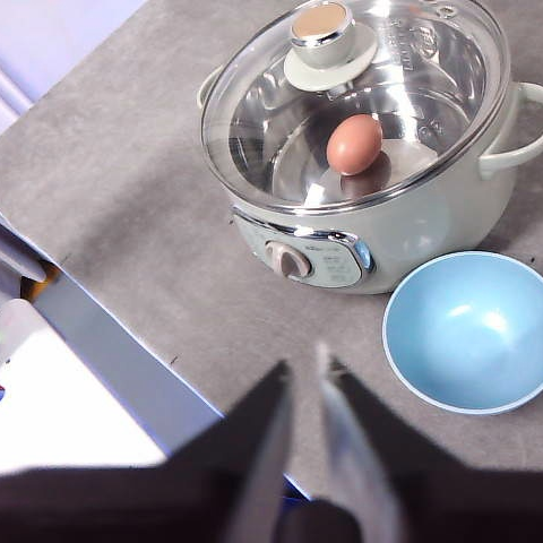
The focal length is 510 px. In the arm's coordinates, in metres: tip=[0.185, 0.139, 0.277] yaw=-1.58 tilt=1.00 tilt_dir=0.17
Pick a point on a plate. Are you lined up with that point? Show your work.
Plate: pixel (474, 330)
Going straight down, the gripper lands at: (413, 527)
Error right in the image ≈ 0.064 m
Error up in the image ≈ 0.132 m
Image right, in the arm's axes = (cos(yaw), sin(yaw)) = (cos(-1.58), sin(-1.58)) = (-0.009, -1.000)
Image up, in the arm's axes = (-sin(yaw), cos(yaw)) = (1.000, -0.009)
Move = error right * image right + error up * image up = 0.064 * (-0.009, -1.000) + 0.132 * (1.000, -0.009) = (0.131, -0.065) m
Target = tip + move = (0.185, 0.139) + (0.131, -0.065) = (0.316, 0.074) m
Distance to move = sqrt(0.131^2 + (-0.065)^2) = 0.146 m
Lined up (within 0.02 m)? 0.146 >= 0.02, so no
